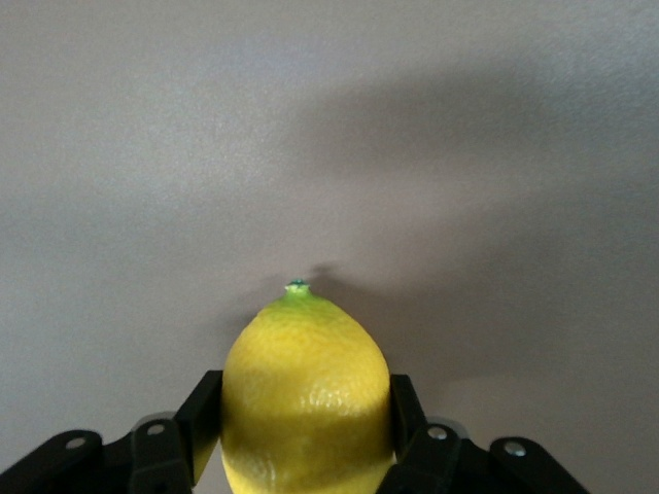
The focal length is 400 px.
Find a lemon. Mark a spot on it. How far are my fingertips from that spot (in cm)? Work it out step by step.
Where the fingertips would meet: at (307, 402), depth ≈ 16.4 cm
Lemon: at (305, 385), depth ≈ 12.4 cm
Ahead = object depth − fingertip depth = 12.4 − 16.4 = -4.0 cm
Right of the fingertips ≈ 0.2 cm
Down from the fingertips ≈ -2.0 cm
Straight-line distance = √(ahead² + right² + down²) = √((-4.0)² + 0.2² + (-2.0)²) = 4.5 cm
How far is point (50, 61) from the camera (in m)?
0.148
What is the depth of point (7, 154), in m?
0.158
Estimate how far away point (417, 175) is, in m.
0.146
